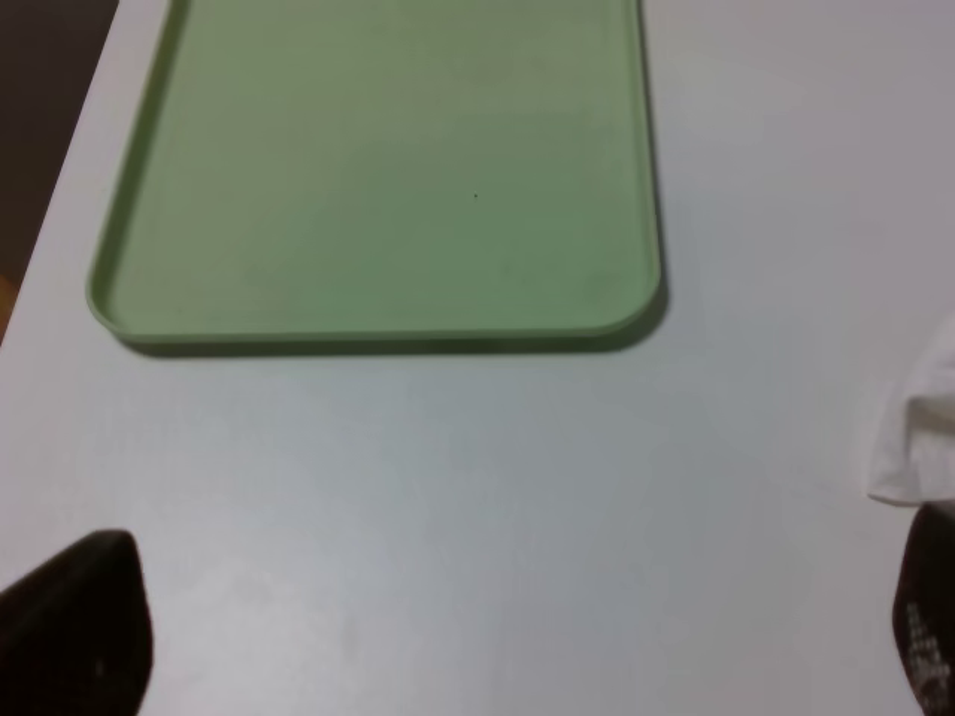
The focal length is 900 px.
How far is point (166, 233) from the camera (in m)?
0.407
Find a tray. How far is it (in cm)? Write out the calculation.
Position in the image: (369, 170)
Endpoints: (123, 173), (651, 173)
Apparent size = 651 - 123 = 528 px
Physical size ≈ 24.3 cm
Depth = focal length * physical size / apparent size = 900 * 24.3 / 528 = 41.4 cm
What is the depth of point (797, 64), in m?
0.441
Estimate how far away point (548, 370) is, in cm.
37.0
